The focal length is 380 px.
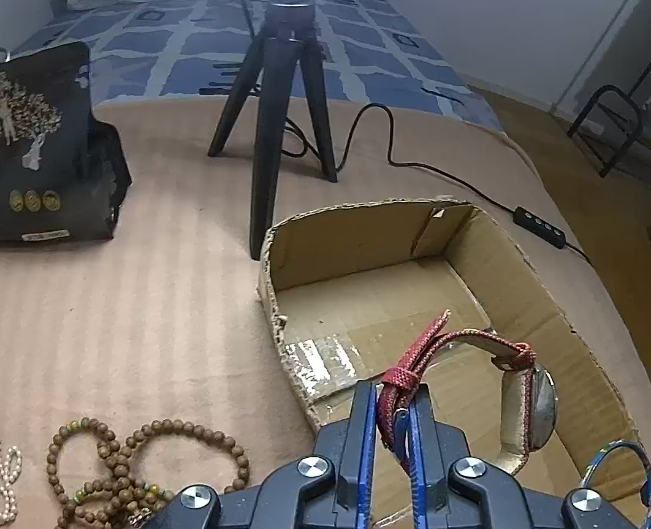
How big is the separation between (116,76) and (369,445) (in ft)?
1.83

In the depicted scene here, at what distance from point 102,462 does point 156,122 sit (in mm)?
323

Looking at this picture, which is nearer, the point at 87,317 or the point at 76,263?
the point at 87,317

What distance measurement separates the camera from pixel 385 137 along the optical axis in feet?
1.36

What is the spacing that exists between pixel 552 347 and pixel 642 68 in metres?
2.32

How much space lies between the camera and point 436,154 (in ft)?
1.37

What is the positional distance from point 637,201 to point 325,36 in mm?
1621

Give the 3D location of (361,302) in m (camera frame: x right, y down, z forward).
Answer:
(0.024, 0.026, 0.257)

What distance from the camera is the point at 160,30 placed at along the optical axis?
0.56 m

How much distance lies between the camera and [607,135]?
173.9 cm

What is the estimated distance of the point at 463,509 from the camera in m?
0.06

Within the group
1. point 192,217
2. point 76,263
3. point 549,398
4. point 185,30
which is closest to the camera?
point 549,398

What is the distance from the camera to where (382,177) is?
0.37 meters

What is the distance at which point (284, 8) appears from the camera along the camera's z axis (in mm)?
195

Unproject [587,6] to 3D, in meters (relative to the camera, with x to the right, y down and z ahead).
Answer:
(1.138, -1.280, 1.143)

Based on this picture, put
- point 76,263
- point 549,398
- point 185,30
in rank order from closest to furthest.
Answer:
point 549,398, point 76,263, point 185,30

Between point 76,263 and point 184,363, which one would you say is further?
point 76,263

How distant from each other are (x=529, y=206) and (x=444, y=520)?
0.43 metres

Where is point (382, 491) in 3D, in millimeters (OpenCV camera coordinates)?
(28, 126, 181)

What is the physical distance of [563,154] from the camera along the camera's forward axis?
1.36 meters

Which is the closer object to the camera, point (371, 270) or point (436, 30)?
point (371, 270)

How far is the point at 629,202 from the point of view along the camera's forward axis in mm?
1292
